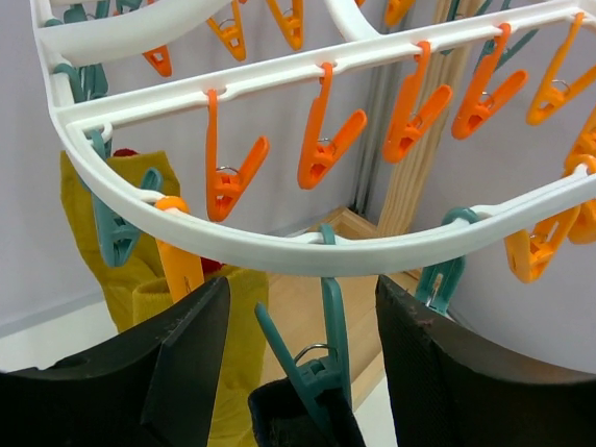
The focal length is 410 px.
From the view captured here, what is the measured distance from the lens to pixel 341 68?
205mm

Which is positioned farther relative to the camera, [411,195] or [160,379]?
[411,195]

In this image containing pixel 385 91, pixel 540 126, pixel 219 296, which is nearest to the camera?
pixel 219 296

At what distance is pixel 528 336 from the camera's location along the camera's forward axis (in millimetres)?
566

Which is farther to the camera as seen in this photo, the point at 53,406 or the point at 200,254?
the point at 200,254

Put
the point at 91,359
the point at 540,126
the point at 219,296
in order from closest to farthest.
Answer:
the point at 91,359
the point at 219,296
the point at 540,126

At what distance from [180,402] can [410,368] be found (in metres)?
0.055

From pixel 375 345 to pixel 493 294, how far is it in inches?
7.61

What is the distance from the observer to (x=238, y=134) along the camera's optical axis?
0.601 meters

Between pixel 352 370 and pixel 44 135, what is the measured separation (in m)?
0.486

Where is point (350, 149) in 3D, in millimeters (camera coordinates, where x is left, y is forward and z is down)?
(-96, 749, -135)

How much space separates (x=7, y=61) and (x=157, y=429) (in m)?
0.472

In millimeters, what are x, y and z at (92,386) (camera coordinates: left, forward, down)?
(28, 55, 22)

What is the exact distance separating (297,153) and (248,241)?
0.570 metres

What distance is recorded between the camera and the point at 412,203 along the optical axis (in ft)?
1.915

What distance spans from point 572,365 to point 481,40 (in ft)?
1.543

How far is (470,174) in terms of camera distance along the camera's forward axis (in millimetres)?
581

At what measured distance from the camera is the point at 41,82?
1.429 feet

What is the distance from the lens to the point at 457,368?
0.070 metres

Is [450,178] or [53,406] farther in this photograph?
[450,178]

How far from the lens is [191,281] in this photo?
153 mm

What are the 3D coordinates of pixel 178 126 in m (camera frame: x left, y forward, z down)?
(0.160, 0.546, -0.130)

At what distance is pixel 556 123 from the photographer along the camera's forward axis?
45.6cm
